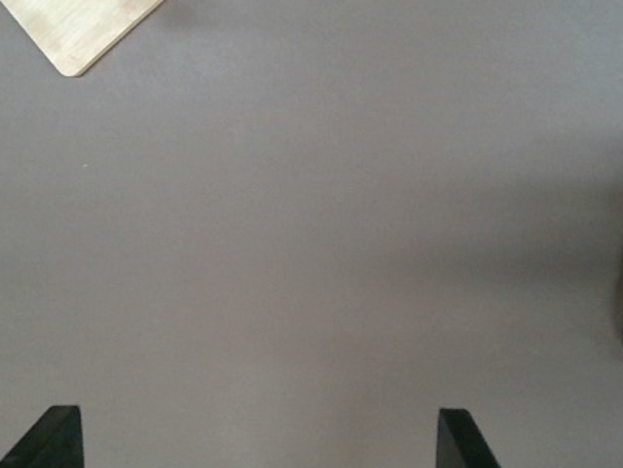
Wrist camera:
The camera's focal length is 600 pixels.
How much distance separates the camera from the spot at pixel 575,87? Roughly 59cm
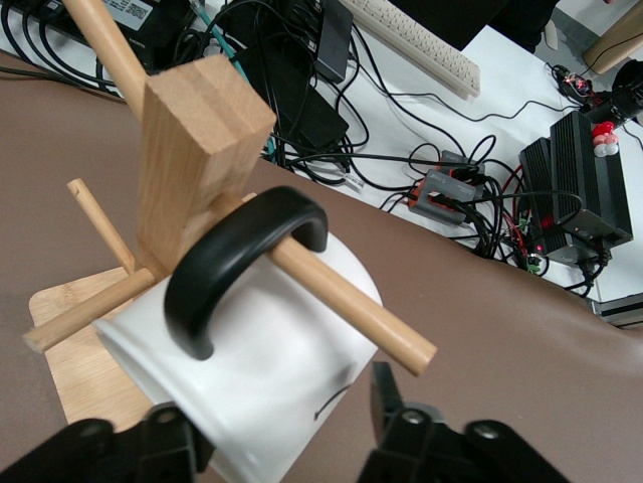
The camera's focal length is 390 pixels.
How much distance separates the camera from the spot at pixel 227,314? Roughly 13cm
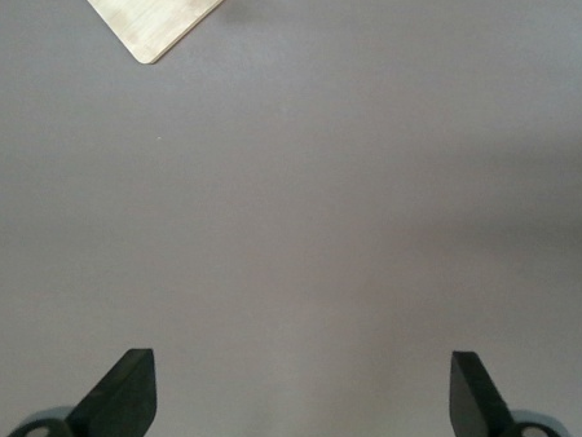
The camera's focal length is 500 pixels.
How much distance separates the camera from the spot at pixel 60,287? Roughly 72cm
